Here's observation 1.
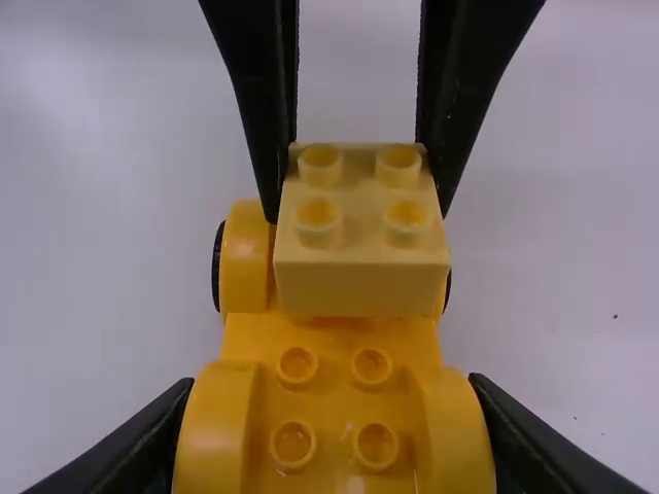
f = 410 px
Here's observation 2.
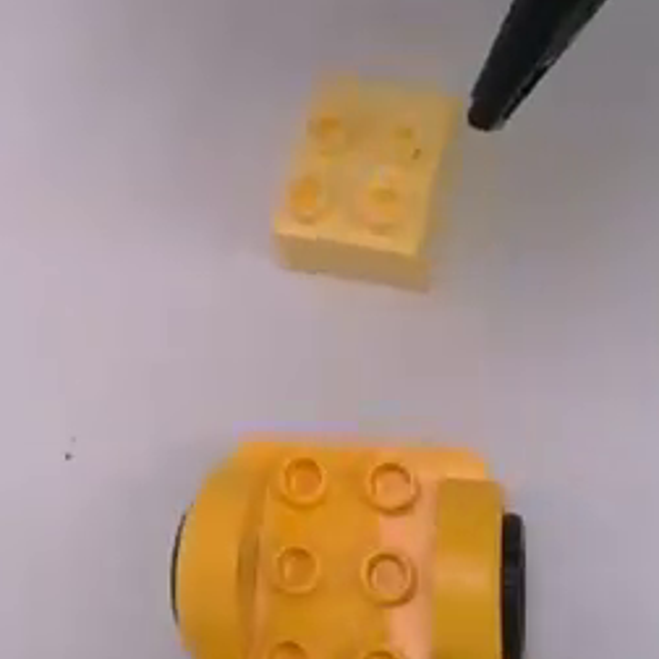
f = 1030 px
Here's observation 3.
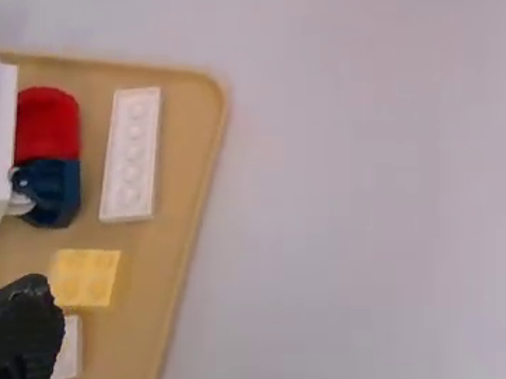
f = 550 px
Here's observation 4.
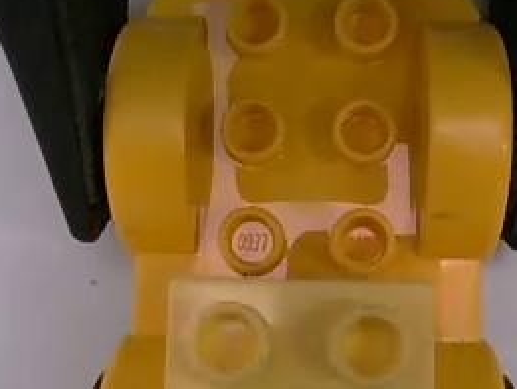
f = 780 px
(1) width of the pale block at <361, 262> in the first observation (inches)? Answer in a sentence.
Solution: The pale block at <361, 262> in the first observation is roughly 1.3 in across.
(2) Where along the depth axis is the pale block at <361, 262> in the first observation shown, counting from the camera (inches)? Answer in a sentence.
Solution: Seen from the camera, the pale block at <361, 262> in the first observation shown lies at a depth of 3.0 in.
